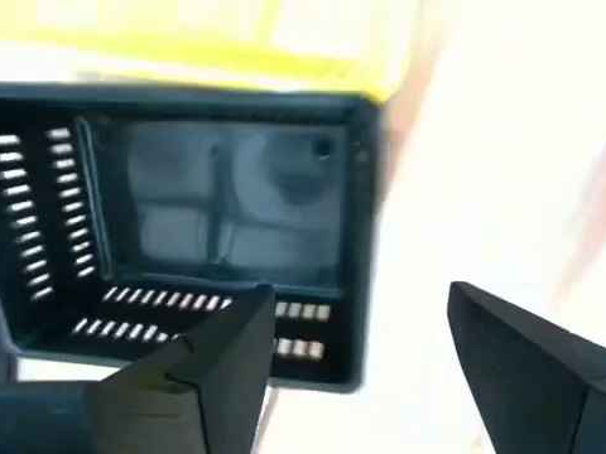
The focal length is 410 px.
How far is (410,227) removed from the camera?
239mm

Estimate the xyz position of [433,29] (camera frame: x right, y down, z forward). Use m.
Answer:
(0.066, -0.100, 0.204)

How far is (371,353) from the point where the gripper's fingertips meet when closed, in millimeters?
180

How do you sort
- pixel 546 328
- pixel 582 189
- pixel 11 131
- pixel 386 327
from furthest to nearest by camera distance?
pixel 386 327, pixel 582 189, pixel 11 131, pixel 546 328

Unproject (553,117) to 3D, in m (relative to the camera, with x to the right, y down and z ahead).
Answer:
(0.131, -0.057, 0.206)

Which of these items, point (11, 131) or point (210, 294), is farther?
point (210, 294)

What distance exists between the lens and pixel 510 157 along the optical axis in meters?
0.216

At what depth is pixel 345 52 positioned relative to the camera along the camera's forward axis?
216 mm

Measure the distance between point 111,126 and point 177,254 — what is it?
82 mm

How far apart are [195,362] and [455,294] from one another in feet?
0.217

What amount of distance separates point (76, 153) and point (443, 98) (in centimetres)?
20.2

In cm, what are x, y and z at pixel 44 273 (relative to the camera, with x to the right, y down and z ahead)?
(-12.8, 2.3, 20.8)

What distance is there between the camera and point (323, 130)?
8.65 inches

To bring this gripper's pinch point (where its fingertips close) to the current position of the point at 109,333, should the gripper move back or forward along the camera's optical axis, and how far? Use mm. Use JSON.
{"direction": "forward", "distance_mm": 97}

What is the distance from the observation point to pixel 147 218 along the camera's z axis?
0.252m

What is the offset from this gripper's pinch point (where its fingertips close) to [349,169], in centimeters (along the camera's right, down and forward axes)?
(1.0, -5.2, 11.5)

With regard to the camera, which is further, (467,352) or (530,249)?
(530,249)

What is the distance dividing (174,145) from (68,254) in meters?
0.081

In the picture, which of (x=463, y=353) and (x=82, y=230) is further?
(x=82, y=230)

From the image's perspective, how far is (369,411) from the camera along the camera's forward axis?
0.288 metres

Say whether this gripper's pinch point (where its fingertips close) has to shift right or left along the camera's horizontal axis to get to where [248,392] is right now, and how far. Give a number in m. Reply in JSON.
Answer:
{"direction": "left", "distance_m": 0.027}

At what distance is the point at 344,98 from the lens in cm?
13.8

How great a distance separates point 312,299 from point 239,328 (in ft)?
0.565

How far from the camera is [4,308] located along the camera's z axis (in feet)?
0.611

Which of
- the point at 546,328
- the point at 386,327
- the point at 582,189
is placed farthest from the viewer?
the point at 386,327

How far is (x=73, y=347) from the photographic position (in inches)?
7.63

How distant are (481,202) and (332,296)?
0.339 ft
